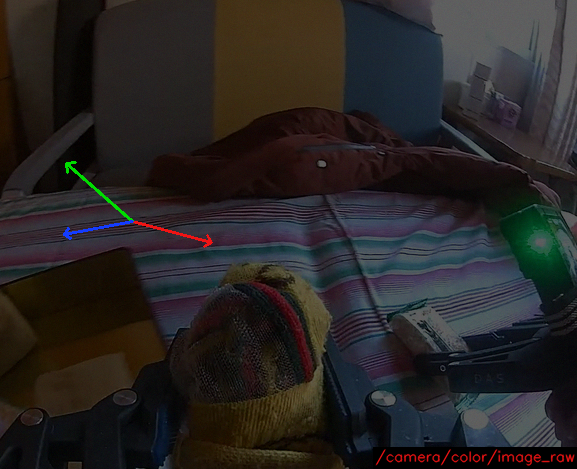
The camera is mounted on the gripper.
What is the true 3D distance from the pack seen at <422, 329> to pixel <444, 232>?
21.5 cm
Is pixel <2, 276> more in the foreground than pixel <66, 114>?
yep
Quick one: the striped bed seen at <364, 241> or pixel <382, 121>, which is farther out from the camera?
pixel <382, 121>
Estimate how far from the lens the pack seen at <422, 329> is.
25.4 cm
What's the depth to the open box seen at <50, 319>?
23.3 cm
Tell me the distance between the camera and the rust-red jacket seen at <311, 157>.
40.7 cm
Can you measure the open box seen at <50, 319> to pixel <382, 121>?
97.3 cm
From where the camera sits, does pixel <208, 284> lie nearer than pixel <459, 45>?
yep
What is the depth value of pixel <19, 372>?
18.4 cm
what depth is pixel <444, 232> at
42.1 cm
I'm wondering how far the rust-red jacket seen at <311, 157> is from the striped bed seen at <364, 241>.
12.6 cm
